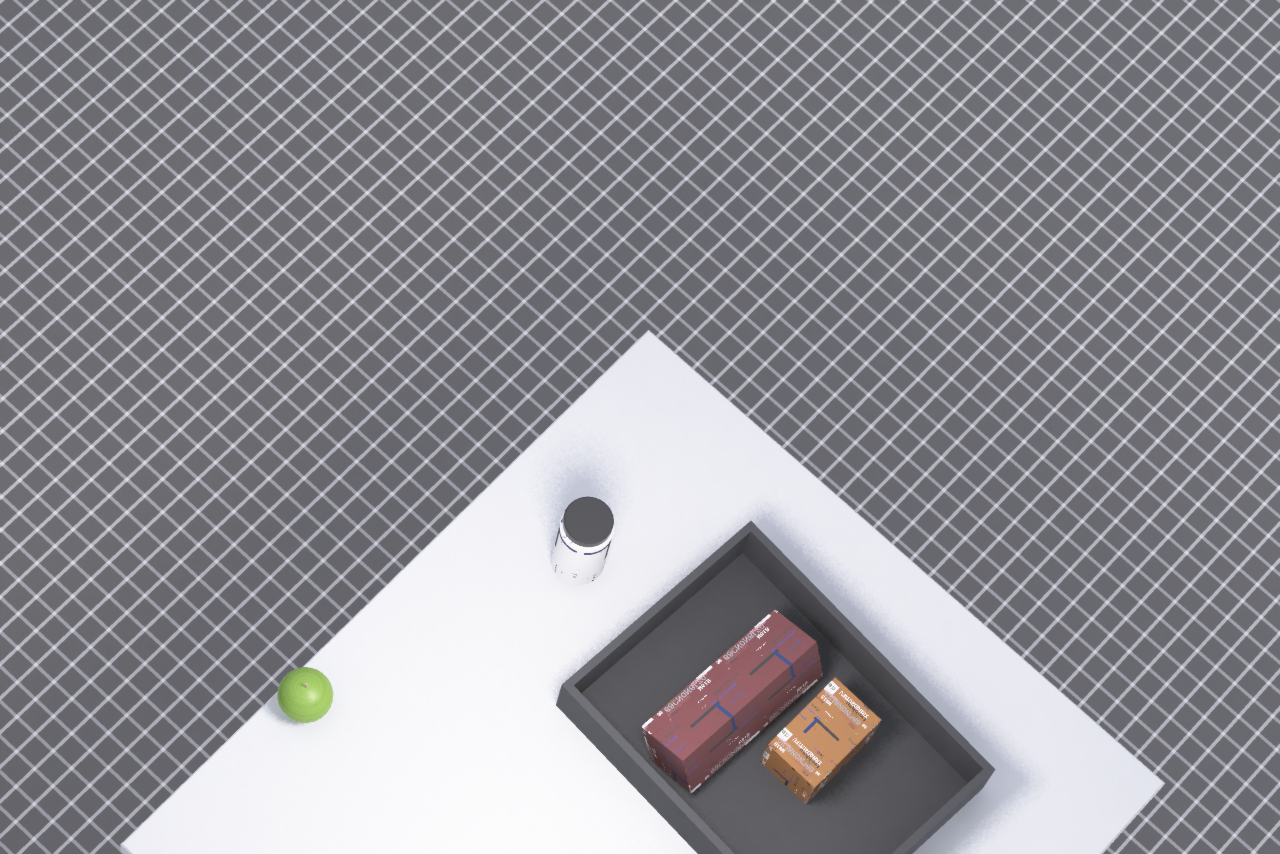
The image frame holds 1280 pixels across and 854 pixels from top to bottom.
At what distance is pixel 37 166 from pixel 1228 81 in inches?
68.61

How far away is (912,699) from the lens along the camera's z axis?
170.48 inches

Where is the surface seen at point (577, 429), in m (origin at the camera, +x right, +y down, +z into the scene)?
(-0.074, 0.003, 4.484)

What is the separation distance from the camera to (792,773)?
4297 mm

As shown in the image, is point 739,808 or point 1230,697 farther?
point 1230,697

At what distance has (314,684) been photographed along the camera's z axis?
4271mm

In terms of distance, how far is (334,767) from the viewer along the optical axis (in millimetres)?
4296

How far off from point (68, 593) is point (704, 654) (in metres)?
1.119

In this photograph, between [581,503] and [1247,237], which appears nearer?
[581,503]

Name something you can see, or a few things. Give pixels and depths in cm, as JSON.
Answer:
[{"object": "jar", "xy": [583, 541], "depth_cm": 428.4}]

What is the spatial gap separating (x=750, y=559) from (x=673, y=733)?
26.9 cm

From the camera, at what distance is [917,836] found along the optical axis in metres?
4.262

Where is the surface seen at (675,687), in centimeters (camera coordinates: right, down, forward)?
(4.1, 29.9, 437.3)

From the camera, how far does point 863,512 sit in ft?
17.375

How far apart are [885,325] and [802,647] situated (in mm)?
1173

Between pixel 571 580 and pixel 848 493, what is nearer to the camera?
pixel 571 580

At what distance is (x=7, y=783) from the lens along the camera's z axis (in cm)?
501.8

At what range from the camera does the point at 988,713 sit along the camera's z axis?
4.406 meters
